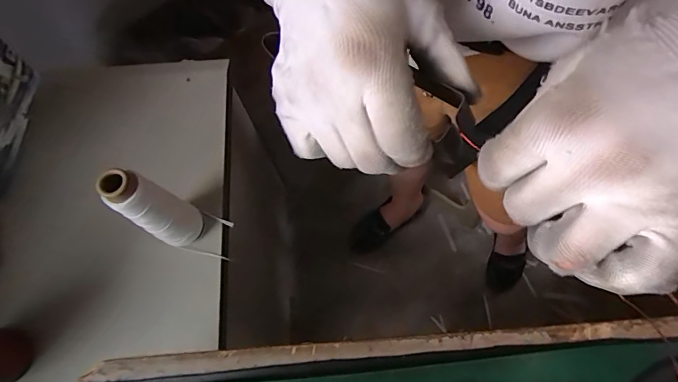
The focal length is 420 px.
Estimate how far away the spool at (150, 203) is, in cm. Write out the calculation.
Opposite edges: (98, 178), (200, 236)
Real size ≈ 12.8 cm
Apparent size = √((200 - 98)² + (236 - 178)²) = 117 px
Distance = focal length · real size / apparent size = 420 · 12.8 / 117 = 45.9 cm
